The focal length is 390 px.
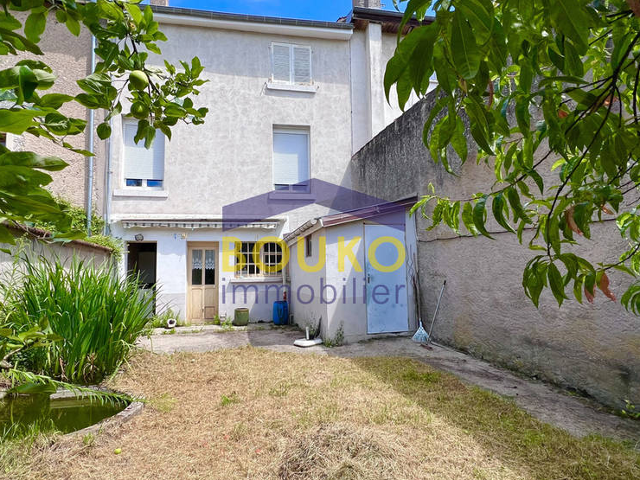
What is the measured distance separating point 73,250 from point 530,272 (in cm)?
729

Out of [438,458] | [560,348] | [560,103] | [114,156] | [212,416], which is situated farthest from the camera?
[114,156]

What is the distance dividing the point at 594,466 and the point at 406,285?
540 centimetres

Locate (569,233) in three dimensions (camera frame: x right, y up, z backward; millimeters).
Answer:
(671, 18, -1059)

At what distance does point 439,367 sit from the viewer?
5553mm

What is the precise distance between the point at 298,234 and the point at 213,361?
407 cm

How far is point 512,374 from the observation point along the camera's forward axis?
5.19 metres

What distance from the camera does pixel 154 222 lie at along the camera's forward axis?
956cm

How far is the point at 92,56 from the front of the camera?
361 inches

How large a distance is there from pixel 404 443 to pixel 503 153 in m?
2.34

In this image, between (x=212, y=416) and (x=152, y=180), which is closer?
(x=212, y=416)

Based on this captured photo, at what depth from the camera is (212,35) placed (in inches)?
418

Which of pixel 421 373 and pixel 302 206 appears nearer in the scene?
pixel 421 373

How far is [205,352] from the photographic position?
6688mm

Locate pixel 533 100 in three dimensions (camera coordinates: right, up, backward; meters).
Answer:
(0.60, 0.39, -1.11)

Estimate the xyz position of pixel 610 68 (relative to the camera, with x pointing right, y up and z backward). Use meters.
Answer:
(0.89, 0.53, -1.21)

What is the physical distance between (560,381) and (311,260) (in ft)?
17.3

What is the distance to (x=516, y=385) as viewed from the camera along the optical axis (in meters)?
4.72

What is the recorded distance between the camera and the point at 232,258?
10461mm

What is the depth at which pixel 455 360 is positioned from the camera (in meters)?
5.99

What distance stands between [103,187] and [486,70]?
423 inches

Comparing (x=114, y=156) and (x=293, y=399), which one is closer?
(x=293, y=399)

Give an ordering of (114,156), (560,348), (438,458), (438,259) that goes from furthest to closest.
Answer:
(114,156), (438,259), (560,348), (438,458)
